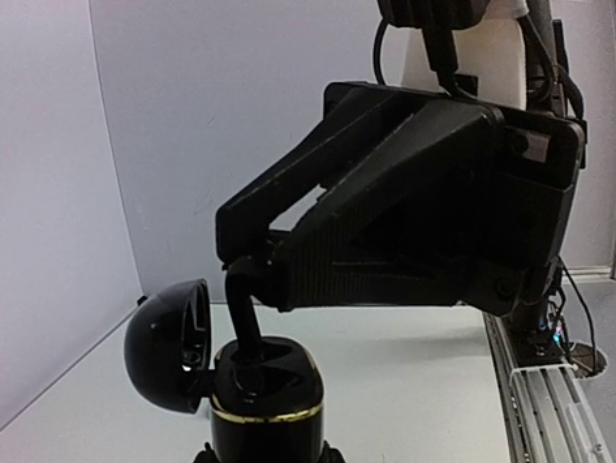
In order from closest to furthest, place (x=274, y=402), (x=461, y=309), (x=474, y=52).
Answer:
(x=274, y=402)
(x=474, y=52)
(x=461, y=309)

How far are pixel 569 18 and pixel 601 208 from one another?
362 mm

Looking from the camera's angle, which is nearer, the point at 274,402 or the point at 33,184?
the point at 274,402

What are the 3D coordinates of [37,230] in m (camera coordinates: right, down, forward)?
(-0.469, -0.004, 0.669)

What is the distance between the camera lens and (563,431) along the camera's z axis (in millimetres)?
432

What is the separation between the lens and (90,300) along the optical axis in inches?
31.63

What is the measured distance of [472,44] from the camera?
14.5 cm

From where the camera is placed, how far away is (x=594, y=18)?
639 mm

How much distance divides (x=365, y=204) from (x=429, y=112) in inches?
1.54

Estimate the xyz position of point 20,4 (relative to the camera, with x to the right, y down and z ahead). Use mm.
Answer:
(-498, -408, 592)

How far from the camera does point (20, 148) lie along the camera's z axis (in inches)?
24.69

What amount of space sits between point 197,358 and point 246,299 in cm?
2.0

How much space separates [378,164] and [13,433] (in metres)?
0.690

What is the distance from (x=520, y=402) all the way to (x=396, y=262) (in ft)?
1.631

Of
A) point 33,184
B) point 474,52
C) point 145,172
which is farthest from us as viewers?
point 145,172

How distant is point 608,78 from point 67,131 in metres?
1.034

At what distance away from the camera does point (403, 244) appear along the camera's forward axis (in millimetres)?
138

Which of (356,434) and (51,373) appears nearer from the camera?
(356,434)

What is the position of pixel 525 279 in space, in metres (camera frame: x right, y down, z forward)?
(0.072, 0.015, 0.134)

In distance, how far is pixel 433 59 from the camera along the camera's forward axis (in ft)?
0.469

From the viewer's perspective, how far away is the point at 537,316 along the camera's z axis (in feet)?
1.981

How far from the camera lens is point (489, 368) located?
0.592m

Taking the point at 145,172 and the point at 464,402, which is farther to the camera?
the point at 145,172
